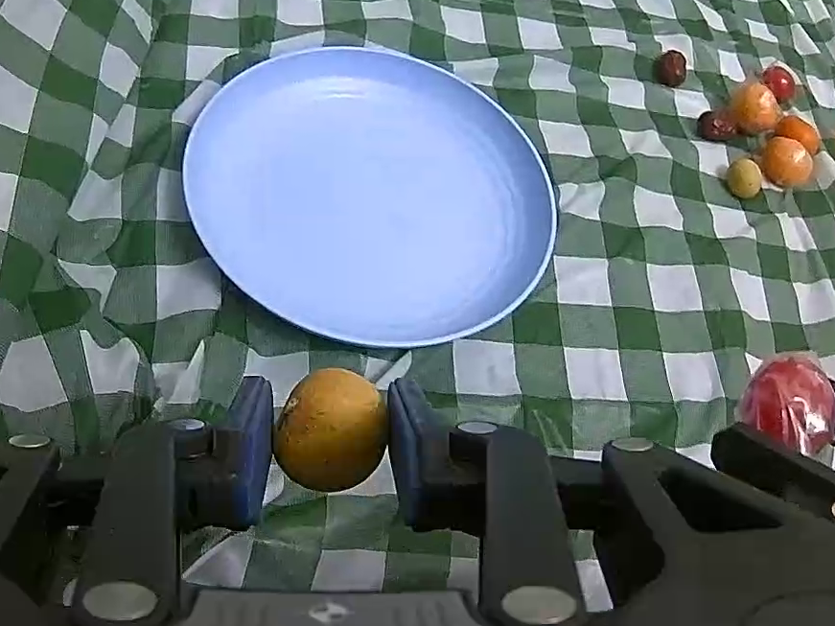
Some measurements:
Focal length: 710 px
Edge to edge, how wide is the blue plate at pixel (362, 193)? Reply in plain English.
To fit around the blue plate at pixel (362, 193), the fingers should spread 20.0 centimetres.
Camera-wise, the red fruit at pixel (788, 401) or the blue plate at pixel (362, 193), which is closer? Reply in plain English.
Comparing how far the red fruit at pixel (788, 401) and the blue plate at pixel (362, 193) are from the camera, the nearer is the red fruit.
